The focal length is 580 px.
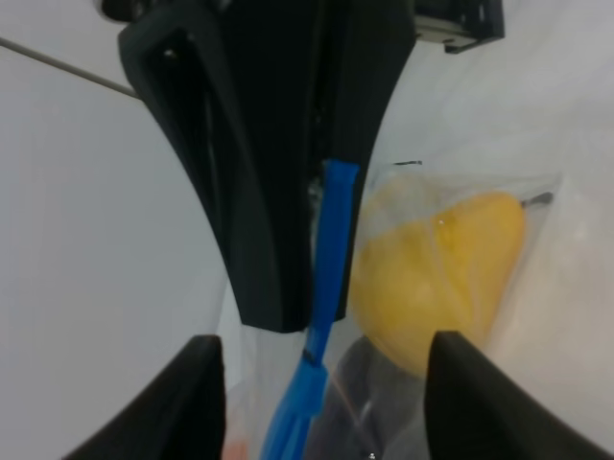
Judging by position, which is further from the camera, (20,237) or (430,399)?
(20,237)

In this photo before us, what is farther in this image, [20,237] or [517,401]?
[20,237]

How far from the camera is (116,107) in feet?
1.718

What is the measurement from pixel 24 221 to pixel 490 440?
0.441m

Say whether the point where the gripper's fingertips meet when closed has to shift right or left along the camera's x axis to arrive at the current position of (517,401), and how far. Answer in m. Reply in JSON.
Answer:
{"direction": "right", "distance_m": 0.029}

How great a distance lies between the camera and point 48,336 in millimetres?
433

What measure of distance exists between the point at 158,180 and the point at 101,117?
72 mm

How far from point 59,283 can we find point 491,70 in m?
0.344

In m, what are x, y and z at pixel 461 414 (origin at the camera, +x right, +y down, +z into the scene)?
(0.026, 0.031, 0.100)

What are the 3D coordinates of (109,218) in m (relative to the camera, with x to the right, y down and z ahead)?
(-0.169, -0.013, 0.488)

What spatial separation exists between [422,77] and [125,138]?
0.286m

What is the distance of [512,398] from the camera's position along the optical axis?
92 mm

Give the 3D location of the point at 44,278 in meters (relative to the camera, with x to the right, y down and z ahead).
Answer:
(-0.202, 0.034, 0.444)

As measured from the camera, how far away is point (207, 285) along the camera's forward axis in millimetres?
519

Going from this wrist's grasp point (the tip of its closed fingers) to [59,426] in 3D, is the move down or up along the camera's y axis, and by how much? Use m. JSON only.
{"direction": "down", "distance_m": 0.108}

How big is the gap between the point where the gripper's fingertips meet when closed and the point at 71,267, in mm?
385

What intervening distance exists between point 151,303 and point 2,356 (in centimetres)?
11.4

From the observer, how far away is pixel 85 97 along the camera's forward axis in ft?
1.682

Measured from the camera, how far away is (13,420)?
0.405m

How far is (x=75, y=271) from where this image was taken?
1.503 feet

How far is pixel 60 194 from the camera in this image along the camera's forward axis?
18.58 inches

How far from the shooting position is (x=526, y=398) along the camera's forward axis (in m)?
0.093

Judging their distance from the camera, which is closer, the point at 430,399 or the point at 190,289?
the point at 430,399

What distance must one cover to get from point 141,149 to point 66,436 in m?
0.245

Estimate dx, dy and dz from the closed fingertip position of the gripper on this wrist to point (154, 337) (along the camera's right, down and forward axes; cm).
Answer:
(-13.2, 5.5, 35.4)
